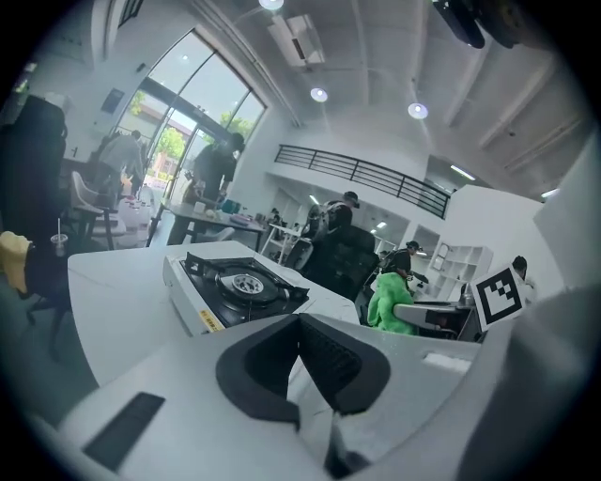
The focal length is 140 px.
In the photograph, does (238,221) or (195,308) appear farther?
(238,221)

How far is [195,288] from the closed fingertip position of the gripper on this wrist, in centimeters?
19.7

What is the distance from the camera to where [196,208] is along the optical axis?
1.055 metres

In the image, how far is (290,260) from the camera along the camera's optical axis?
158.5cm

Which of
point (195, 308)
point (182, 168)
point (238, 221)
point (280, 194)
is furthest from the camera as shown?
point (280, 194)

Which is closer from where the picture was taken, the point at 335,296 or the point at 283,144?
the point at 335,296

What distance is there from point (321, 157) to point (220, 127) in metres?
3.255

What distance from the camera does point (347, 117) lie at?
3999 mm

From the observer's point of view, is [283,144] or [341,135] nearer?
[341,135]

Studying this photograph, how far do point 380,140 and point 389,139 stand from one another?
11.47 inches

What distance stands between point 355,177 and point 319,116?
302.4 centimetres

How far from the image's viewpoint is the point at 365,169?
149.53 inches

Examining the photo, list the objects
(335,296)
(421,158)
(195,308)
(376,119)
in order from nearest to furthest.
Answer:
1. (195,308)
2. (335,296)
3. (421,158)
4. (376,119)

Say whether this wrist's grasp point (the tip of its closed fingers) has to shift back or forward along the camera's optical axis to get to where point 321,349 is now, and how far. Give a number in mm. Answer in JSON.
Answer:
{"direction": "back", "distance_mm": 32}

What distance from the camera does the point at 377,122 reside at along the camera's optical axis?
11.948 ft

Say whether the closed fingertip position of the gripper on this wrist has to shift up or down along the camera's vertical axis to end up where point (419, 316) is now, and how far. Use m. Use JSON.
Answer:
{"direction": "down", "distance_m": 0.056}

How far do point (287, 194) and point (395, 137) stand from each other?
4.989m

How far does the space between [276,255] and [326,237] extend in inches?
82.58

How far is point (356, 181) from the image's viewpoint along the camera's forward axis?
152.41 inches

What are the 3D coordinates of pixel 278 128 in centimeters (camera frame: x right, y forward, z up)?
(-74.9, 442.3, 421.7)

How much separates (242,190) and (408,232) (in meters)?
5.226

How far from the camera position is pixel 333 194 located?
16.011 feet

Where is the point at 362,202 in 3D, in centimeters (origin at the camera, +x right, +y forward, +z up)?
(188.4, 391.8, 115.4)

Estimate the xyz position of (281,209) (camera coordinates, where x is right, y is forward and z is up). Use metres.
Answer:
(-0.833, 6.663, 1.549)

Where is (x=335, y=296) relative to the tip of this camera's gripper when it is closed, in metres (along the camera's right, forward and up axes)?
(0.164, 0.509, -0.203)

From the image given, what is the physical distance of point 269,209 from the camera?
6.026 meters

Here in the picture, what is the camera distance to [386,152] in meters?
3.566
